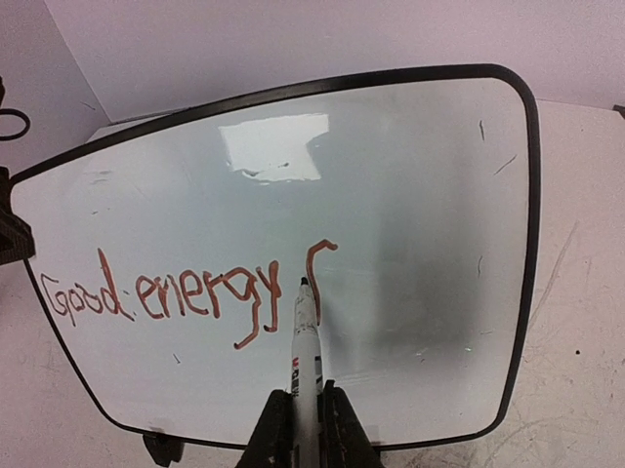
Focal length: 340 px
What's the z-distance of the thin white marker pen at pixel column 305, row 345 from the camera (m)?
0.109 metres, roughly.

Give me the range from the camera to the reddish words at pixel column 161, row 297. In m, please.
I'd say 0.164 metres.

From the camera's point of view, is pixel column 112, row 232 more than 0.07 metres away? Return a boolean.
True

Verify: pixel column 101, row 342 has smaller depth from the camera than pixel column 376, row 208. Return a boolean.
False

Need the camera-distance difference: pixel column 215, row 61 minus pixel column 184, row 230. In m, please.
Roughly 0.428 metres farther from the camera.

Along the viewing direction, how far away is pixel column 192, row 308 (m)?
Roughly 0.163 metres from the viewpoint.

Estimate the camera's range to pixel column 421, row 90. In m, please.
The depth is 0.114 metres.

